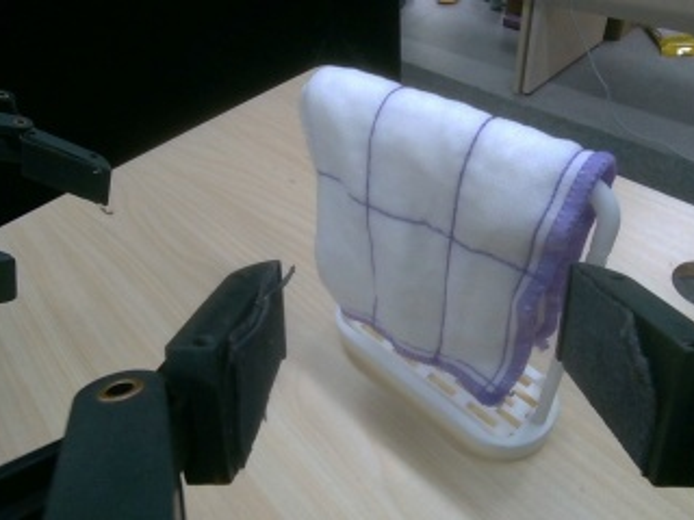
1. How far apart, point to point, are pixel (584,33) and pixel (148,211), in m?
1.876 m
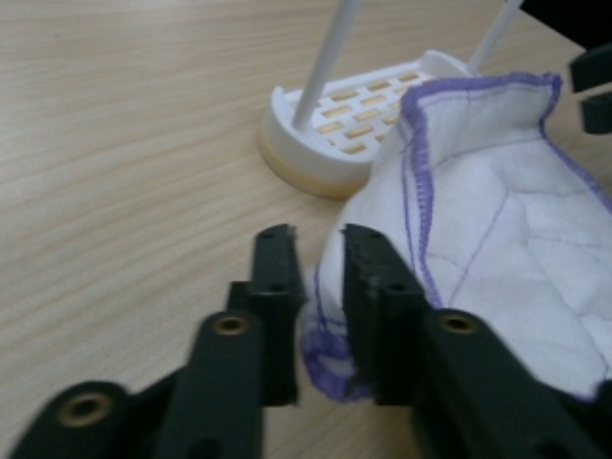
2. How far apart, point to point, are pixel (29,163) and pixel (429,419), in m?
0.170 m
